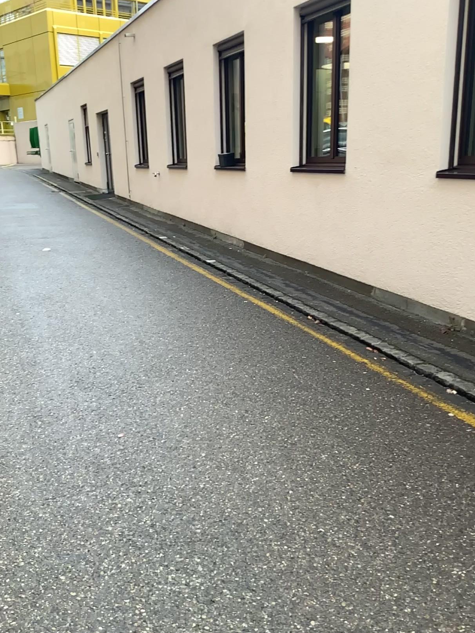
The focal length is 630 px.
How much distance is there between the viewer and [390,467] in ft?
10.2

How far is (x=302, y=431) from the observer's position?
11.4 feet

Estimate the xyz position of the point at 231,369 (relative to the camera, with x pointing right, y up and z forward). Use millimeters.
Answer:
(-41, -379, 4391)

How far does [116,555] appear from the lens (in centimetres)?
238

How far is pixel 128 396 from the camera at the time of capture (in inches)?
153

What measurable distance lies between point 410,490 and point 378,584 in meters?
0.72

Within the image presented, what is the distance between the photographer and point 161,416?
3.61 m

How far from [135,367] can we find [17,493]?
1684 millimetres

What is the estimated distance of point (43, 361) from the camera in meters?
4.44

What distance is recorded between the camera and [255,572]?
2304 mm

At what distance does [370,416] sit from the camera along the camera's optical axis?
146 inches

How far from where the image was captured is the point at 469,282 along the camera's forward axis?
4.94m

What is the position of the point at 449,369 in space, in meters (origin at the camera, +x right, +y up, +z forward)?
(1.49, -0.38, 4.42)

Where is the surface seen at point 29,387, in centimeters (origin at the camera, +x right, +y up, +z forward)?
(-134, -46, 398)

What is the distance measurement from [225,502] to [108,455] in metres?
0.73

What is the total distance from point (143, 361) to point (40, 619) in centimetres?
255

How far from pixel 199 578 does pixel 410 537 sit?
35.1 inches
